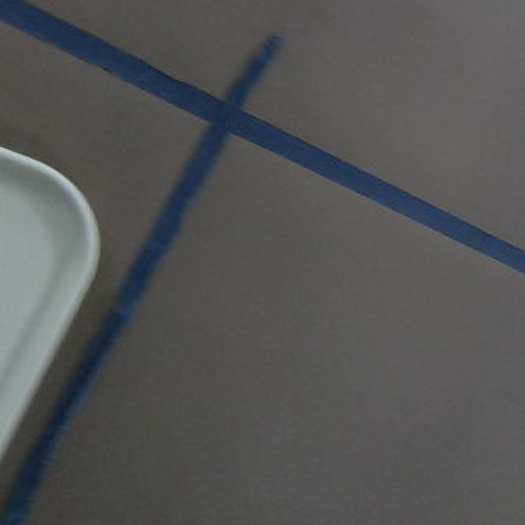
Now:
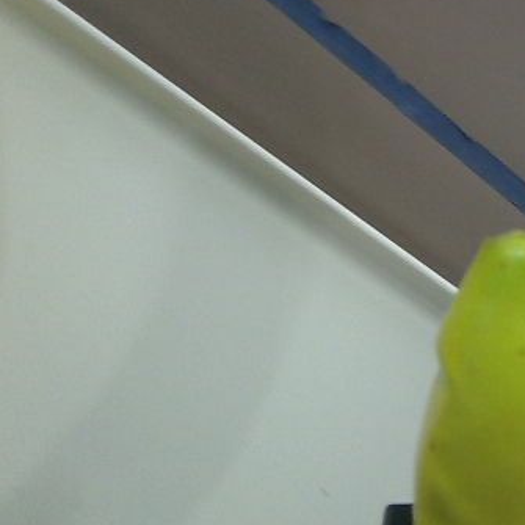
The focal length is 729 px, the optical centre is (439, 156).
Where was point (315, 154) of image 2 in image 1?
out of view
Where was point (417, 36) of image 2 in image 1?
out of view
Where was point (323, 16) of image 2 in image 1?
out of view
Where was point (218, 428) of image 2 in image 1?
out of view
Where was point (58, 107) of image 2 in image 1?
out of view
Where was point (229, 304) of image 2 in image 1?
out of view
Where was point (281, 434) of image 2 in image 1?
out of view
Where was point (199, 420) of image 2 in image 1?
out of view
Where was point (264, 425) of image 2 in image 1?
out of view
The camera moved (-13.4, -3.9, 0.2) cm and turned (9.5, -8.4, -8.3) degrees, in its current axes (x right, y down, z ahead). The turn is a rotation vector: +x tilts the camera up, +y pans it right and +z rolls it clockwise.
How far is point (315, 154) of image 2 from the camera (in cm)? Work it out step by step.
Same point in image 1: out of view, so can't triangulate
Estimated depth ≈ 25.8 cm
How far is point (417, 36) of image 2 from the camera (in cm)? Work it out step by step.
Same point in image 1: out of view, so can't triangulate
Estimated depth ≈ 27.3 cm
